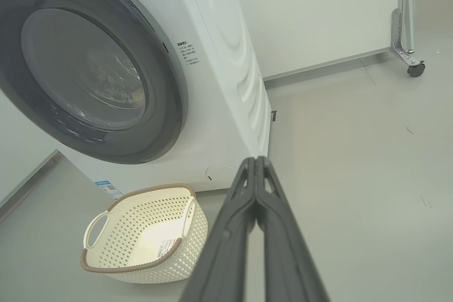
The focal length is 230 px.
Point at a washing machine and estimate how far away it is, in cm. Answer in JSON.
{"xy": [114, 44], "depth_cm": 46.8}
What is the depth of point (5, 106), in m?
1.141
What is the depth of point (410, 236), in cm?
49.9
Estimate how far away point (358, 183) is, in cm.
63.9
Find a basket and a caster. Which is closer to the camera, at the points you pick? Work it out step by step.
Basket: at (143, 251), depth ~ 67.8 cm
Caster: at (416, 70), depth ~ 91.5 cm
Depths: 67.8 < 91.5
Answer: basket
